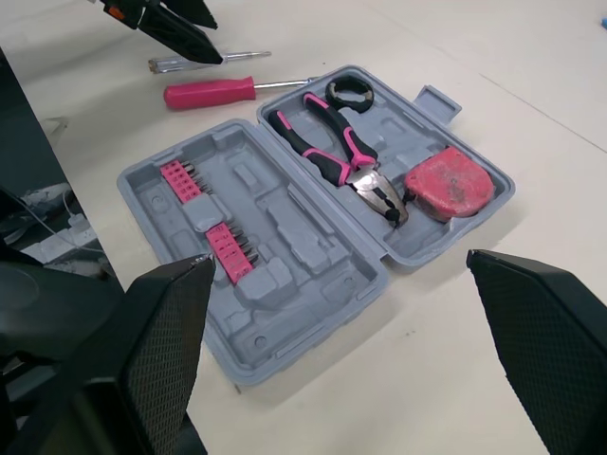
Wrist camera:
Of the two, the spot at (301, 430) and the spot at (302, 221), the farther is the spot at (302, 221).
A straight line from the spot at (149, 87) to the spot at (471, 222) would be 34.8 cm long.
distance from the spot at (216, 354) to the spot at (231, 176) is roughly 14.3 cm
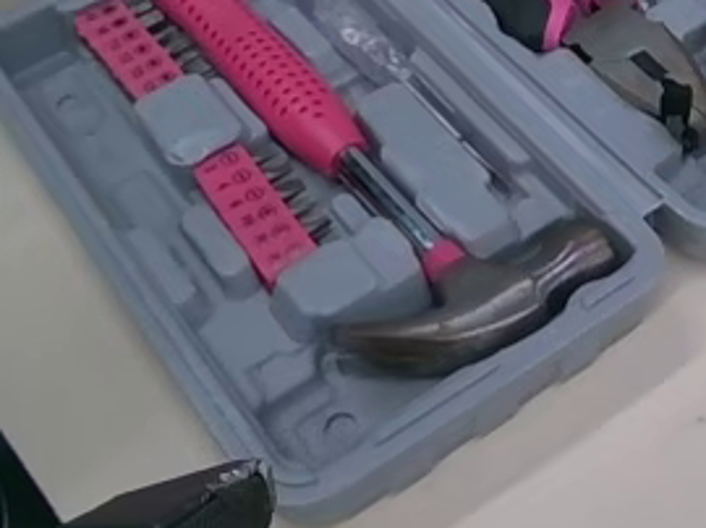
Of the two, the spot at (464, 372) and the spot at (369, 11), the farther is the spot at (369, 11).
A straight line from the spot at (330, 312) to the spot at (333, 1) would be 12.0 cm long.
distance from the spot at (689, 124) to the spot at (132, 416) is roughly 17.2 cm
